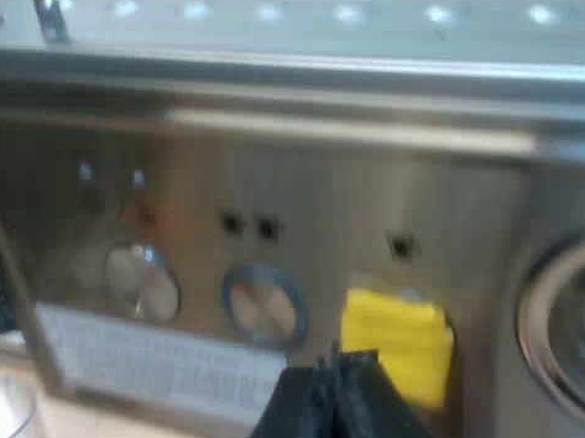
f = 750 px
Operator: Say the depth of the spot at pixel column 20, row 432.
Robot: The estimated depth of the spot at pixel column 20, row 432 from the camera is 367 mm.
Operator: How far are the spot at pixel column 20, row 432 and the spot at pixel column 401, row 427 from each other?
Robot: The distance from the spot at pixel column 20, row 432 to the spot at pixel column 401, row 427 is 321 mm.
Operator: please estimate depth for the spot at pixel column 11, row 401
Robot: The distance between the camera and the spot at pixel column 11, row 401 comes out to 389 mm.
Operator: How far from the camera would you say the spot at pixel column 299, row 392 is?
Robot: The range from the camera to the spot at pixel column 299, row 392 is 101 mm.
